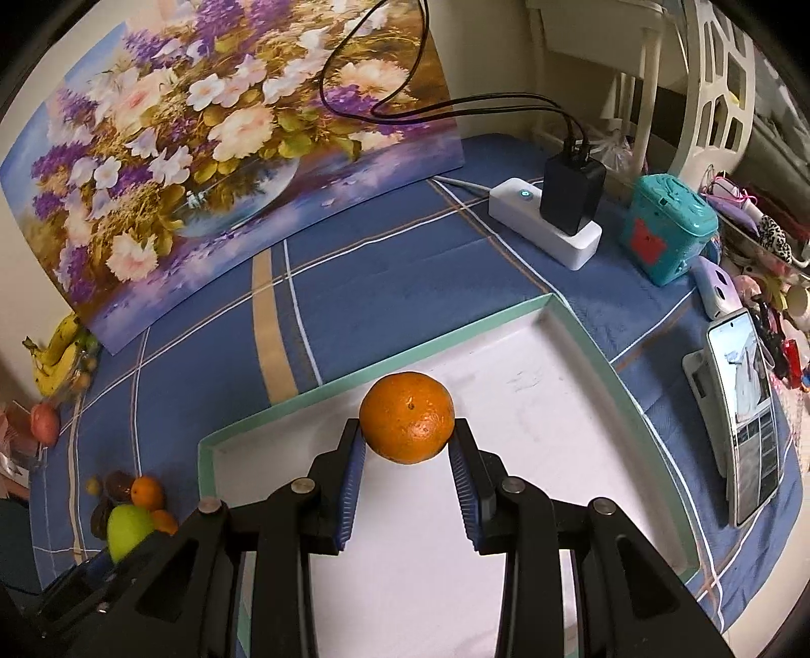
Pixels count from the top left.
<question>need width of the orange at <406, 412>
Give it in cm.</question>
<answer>~3.4 cm</answer>
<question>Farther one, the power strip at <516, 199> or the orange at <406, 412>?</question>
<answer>the power strip</answer>
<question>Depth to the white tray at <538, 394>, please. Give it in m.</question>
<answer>~0.195 m</answer>
